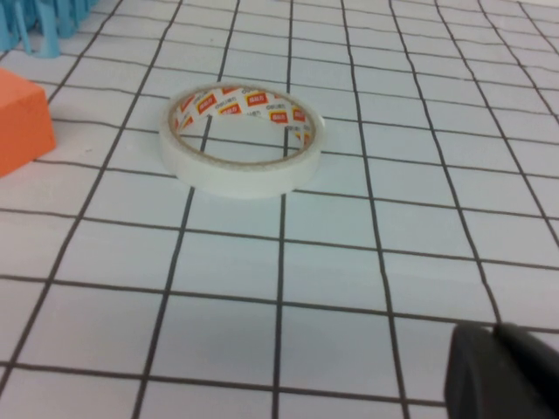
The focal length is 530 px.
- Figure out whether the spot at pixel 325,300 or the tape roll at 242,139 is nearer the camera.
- The spot at pixel 325,300
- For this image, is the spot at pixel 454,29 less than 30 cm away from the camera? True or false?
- False
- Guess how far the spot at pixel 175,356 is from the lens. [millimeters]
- 205 mm
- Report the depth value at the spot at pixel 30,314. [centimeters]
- 21 cm
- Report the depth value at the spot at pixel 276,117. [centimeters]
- 33 cm
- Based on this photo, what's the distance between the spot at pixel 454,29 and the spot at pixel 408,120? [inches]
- 7 in
